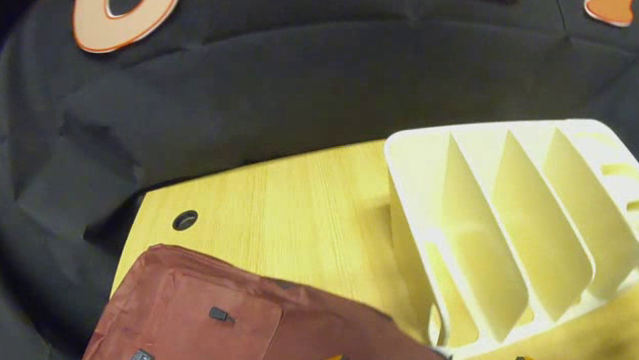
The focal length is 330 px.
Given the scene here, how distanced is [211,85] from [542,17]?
1.978 feet

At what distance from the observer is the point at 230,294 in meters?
0.341

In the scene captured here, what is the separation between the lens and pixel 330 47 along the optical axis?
504mm

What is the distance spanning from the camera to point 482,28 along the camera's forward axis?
0.475 meters

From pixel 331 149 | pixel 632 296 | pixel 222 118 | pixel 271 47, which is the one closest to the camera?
pixel 632 296

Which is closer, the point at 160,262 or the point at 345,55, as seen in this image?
the point at 160,262

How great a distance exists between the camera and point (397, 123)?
0.657 m

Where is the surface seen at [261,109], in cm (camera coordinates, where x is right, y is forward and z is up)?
(-11.4, 59.0, 15.0)

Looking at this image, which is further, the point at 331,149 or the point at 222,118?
the point at 331,149

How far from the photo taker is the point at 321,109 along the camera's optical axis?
2.000 feet

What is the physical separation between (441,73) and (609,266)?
0.472 meters

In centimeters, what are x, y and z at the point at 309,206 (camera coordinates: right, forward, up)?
(-1.7, 57.1, -5.1)

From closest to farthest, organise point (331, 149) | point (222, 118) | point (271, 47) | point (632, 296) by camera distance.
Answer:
point (632, 296) < point (271, 47) < point (222, 118) < point (331, 149)

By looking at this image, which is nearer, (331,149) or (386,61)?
(386,61)

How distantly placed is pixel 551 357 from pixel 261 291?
36.1 centimetres

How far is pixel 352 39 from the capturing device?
1.623 ft

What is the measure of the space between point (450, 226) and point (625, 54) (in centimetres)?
68.0

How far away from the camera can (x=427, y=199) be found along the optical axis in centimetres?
44.3

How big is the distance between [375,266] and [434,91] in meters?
0.398

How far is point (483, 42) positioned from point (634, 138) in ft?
2.298

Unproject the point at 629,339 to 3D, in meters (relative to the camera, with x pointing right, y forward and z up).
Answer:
(0.397, 0.229, -0.228)

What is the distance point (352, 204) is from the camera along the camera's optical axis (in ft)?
1.825

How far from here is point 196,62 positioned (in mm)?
492
